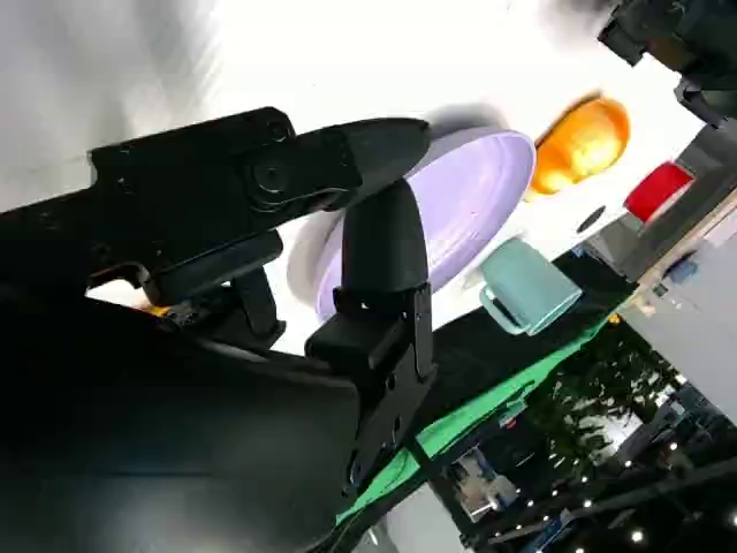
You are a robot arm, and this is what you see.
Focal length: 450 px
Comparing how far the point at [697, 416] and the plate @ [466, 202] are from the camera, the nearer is the plate @ [466, 202].
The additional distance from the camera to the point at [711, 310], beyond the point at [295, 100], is 83.1 in.
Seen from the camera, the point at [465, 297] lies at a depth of 23.5 in.
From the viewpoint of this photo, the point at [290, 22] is 6.5 in away.
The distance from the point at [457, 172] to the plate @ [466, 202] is 2.1 in.
